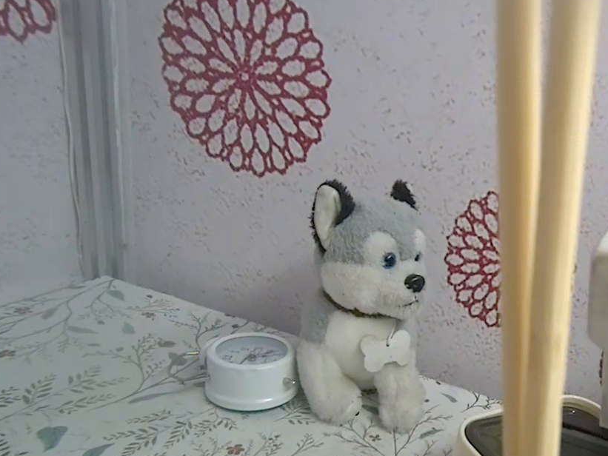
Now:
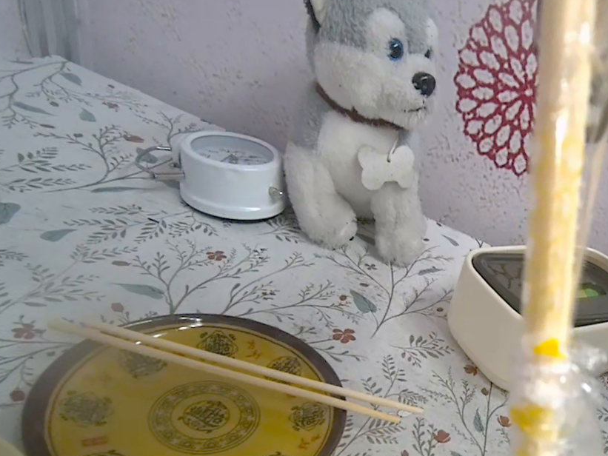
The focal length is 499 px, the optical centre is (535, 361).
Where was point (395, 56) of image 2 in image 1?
[389, 265]
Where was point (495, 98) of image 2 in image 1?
[481, 271]
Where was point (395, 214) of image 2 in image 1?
[395, 387]
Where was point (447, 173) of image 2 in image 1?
[444, 335]
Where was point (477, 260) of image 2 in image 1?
[469, 429]
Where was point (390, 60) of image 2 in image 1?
[385, 269]
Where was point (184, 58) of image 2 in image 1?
[212, 264]
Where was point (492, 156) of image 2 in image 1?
[483, 318]
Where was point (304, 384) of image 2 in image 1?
out of view
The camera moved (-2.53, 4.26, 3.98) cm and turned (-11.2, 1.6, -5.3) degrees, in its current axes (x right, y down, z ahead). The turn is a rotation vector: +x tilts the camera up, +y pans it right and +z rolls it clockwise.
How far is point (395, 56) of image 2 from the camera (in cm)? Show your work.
In image 1: (389, 265)
Lens distortion: small, but non-square pixels can throw off triangulation
Depth ~ 40.9 cm
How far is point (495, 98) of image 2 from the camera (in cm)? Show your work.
In image 1: (481, 271)
Lens distortion: small, but non-square pixels can throw off triangulation
Depth ~ 57.2 cm
